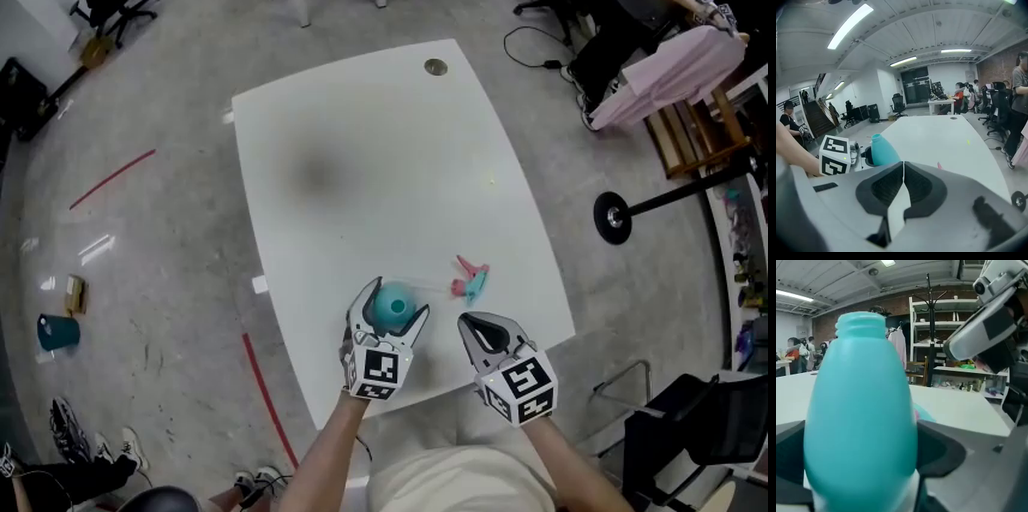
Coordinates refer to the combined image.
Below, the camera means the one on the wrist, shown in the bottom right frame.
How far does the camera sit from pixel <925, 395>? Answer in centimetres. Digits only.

35.8

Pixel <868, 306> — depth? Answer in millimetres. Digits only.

2879

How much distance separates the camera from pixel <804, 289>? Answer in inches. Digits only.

66.0

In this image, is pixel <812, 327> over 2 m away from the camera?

Yes

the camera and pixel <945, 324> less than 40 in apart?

No

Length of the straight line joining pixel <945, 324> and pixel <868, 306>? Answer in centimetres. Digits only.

239.8

